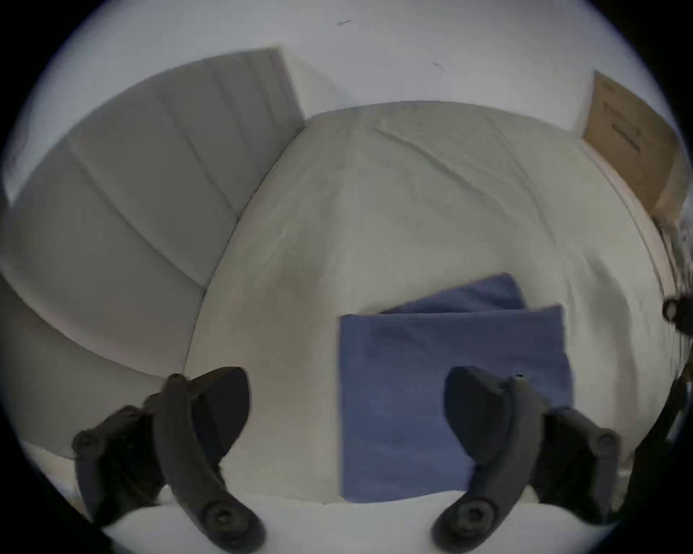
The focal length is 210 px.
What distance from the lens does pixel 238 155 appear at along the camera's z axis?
0.338m

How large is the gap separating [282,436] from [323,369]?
88mm

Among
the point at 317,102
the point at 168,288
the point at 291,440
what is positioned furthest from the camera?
the point at 317,102

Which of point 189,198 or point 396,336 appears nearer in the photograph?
point 396,336

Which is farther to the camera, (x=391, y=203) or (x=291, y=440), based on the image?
(x=391, y=203)

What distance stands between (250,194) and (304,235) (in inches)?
8.44

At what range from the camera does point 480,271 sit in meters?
0.201

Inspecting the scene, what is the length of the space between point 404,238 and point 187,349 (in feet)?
1.164

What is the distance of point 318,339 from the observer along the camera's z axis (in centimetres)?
21.0

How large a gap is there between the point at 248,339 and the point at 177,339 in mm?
127

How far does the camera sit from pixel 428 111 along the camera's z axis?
0.497 meters

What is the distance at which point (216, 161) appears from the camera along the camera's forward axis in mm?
284

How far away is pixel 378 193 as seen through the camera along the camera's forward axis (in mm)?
305

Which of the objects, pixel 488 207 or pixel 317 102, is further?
pixel 317 102

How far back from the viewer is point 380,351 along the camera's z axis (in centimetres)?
17.4

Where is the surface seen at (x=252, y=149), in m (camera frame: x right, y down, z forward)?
(-0.215, -0.295, 0.379)

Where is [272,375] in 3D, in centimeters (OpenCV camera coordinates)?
(-8.2, 10.8, 20.1)

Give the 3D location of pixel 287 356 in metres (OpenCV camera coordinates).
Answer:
(-0.065, 0.086, 0.209)

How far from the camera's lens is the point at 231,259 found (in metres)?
0.315

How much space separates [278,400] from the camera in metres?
0.185

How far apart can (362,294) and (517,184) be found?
13.27 inches

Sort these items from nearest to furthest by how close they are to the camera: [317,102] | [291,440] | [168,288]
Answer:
1. [291,440]
2. [168,288]
3. [317,102]

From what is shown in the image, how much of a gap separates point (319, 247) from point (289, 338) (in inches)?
4.93
